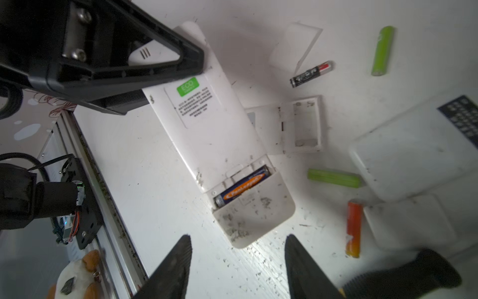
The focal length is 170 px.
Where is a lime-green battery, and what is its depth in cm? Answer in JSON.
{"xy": [386, 36], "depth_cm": 15.9}
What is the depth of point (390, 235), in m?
0.136
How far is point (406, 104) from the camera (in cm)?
15.0
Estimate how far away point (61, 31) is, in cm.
8.5
